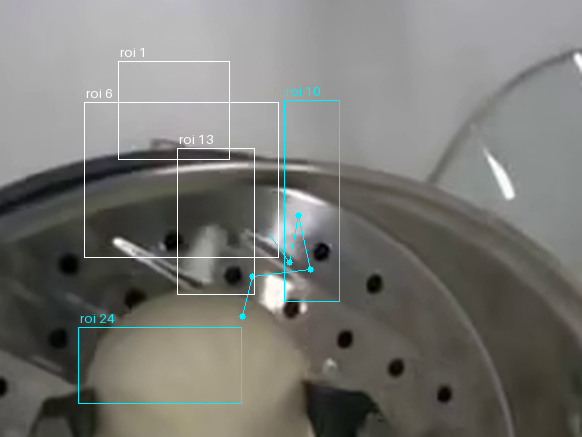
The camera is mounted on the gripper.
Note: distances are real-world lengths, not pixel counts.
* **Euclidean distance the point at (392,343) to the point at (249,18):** 20.8 centimeters.
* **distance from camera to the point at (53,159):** 36.2 centimeters.
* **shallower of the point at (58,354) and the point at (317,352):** The point at (58,354).
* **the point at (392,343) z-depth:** 27.4 centimeters.
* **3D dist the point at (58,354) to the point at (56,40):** 19.6 centimeters.
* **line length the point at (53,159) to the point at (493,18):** 27.5 centimeters.
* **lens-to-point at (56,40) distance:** 35.9 centimeters.
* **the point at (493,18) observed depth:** 46.0 centimeters.
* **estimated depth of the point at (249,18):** 40.0 centimeters.
